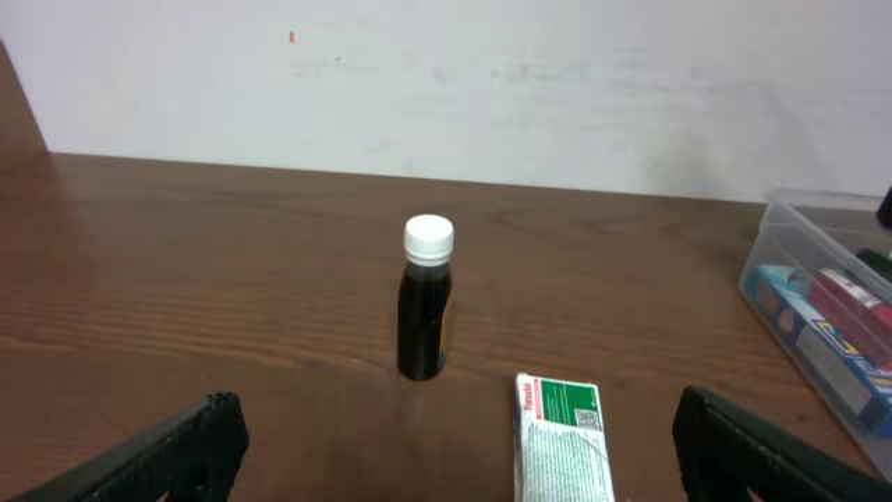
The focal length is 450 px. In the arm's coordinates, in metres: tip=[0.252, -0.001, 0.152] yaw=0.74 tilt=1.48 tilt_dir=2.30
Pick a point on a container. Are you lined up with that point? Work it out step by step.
Container: pixel (818, 297)
Where the gripper would land, going straight down: below the picture
Gap right in the picture ≈ 0.287 m
Gap up in the picture ≈ 0.206 m
Picture right, in the arm's axes = (cos(yaw), sin(yaw)) = (cos(0.74), sin(0.74)) = (0.738, 0.674)
Picture up, in the arm's axes = (-sin(yaw), cos(yaw)) = (-0.674, 0.738)
Move = gap right × picture right + gap up × picture up = 0.287 × (0.738, 0.674) + 0.206 × (-0.674, 0.738) = (0.073, 0.345) m
New position = tip + move = (0.252, -0.001) + (0.073, 0.345) = (0.325, 0.344) m
Length of the move = √(0.073² + 0.345²) = 0.353 m
Lined up (within 0.02 m)? 0.353 ≥ 0.02, so no
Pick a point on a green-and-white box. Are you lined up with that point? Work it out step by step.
Green-and-white box: pixel (562, 466)
Where the gripper would land, going straight down: below the picture
Gap right in the picture ≈ 0.070 m
Gap up in the picture ≈ 0.077 m
Picture right, in the arm's axes = (cos(yaw), sin(yaw)) = (cos(0.74), sin(0.74)) = (0.738, 0.674)
Picture up, in the arm's axes = (-sin(yaw), cos(yaw)) = (-0.674, 0.738)
Move = gap right × picture right + gap up × picture up = 0.070 × (0.738, 0.674) + 0.077 × (-0.674, 0.738) = (0.000, 0.104) m
New position = tip + move = (0.252, -0.001) + (0.000, 0.104) = (0.252, 0.103) m
Length of the move = √(0.000² + 0.104²) = 0.104 m
Lined up (within 0.02 m)? 0.104 ≥ 0.02, so no
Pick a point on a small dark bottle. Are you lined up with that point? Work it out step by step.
Small dark bottle: pixel (425, 287)
Where the gripper would land, going straight down: below the picture
Gap right in the picture ≈ -0.007 m
Gap up in the picture ≈ 0.163 m
Picture right, in the arm's axes = (cos(yaw), sin(yaw)) = (cos(0.74), sin(0.74)) = (0.738, 0.674)
Picture up, in the arm's axes = (-sin(yaw), cos(yaw)) = (-0.674, 0.738)
Move = gap right × picture right + gap up × picture up = -0.007 × (0.738, 0.674) + 0.163 × (-0.674, 0.738) = (-0.115, 0.116) m
New position = tip + move = (0.252, -0.001) + (-0.115, 0.116) = (0.137, 0.115) m
Length of the move = √((-0.115)² + 0.116²) = 0.163 m
Lined up (within 0.02 m)? 0.163 ≥ 0.02, so no
